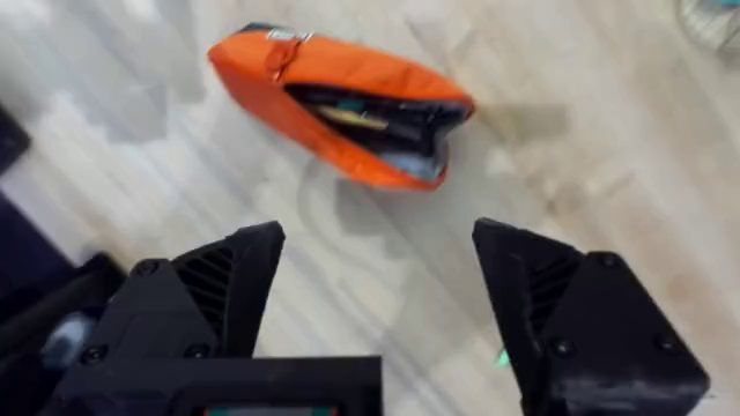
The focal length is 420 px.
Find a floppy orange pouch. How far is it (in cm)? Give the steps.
Pixel: (355, 102)
Edges: (212, 46), (448, 148)
Apparent size = √((448 − 212)² + (148 − 46)²) = 257 px
True size ≈ 22.5 cm
Depth = focal length × true size ÷ apparent size = 420 × 22.5 ÷ 257 = 36.8 cm
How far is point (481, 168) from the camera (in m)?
0.43
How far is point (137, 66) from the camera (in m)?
0.42
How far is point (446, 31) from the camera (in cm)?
40.0
